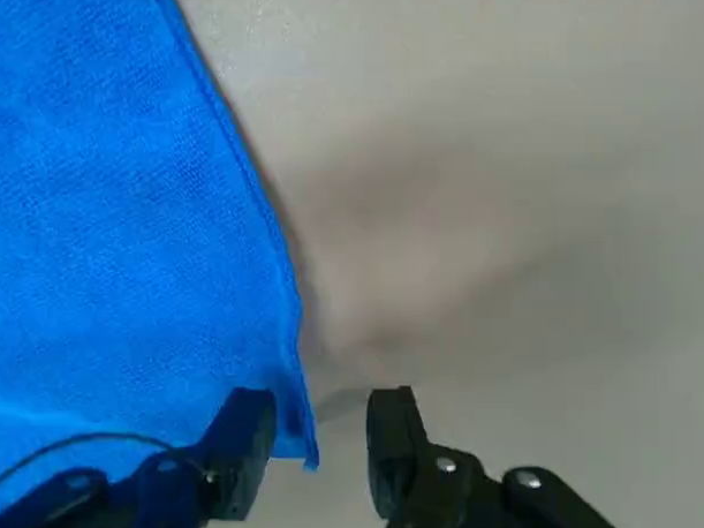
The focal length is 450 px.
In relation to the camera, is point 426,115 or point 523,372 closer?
point 426,115

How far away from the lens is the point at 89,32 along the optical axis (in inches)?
5.56

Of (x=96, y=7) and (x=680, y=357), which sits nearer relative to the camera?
(x=96, y=7)

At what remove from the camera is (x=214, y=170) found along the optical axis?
0.153m

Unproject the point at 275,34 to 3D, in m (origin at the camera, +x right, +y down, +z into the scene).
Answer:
(-0.024, -0.073, 0.141)

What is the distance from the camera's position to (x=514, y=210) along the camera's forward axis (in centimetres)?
15.6

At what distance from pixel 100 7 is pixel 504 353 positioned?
18.3 cm

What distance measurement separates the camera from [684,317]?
16.6 cm

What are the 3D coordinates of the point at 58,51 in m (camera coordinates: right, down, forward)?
(-0.095, -0.069, 0.143)

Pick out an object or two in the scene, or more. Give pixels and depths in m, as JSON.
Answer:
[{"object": "blue towel", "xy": [118, 251], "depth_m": 0.164}]

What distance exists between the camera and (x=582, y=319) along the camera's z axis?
168mm

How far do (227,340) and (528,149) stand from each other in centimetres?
13.0

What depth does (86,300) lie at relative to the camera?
0.170 meters

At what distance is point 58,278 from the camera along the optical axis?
167 millimetres

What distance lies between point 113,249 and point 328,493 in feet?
0.449

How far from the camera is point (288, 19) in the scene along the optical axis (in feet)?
0.459

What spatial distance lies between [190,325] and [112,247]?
0.133 feet
